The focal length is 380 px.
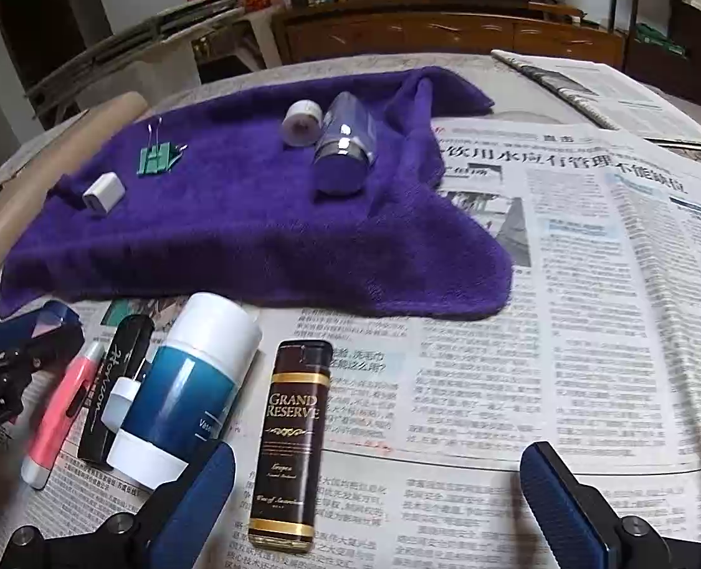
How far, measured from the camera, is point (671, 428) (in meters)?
0.104

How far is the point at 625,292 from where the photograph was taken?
0.151 metres

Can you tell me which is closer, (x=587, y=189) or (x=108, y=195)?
(x=587, y=189)

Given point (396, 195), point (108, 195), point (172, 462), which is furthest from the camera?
point (108, 195)

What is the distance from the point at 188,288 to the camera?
0.189 m

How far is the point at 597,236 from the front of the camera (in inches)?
7.00

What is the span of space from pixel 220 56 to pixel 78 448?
2276 millimetres

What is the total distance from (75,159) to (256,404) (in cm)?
50.2

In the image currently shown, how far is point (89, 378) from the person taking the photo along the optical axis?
0.544ft

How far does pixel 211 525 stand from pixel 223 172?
250mm

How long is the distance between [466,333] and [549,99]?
0.303 metres

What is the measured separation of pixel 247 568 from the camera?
0.334ft

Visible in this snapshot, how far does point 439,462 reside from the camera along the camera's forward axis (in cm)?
11.9

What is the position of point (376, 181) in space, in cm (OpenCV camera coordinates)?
(1.5, -6.3, 22.7)

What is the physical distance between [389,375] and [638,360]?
0.108m

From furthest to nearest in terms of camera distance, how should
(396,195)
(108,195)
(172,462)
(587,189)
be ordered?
(108,195)
(587,189)
(396,195)
(172,462)

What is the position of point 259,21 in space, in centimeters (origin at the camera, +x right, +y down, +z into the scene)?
(-50.1, -142.4, 166.4)

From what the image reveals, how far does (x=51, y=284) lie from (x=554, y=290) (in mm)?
325

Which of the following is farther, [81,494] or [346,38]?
[346,38]

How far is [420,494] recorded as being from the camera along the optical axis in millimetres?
112

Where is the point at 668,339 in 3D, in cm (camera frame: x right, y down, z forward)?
(14.3, 1.9, 12.9)

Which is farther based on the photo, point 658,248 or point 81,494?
point 658,248

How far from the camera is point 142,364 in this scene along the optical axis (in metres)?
0.167
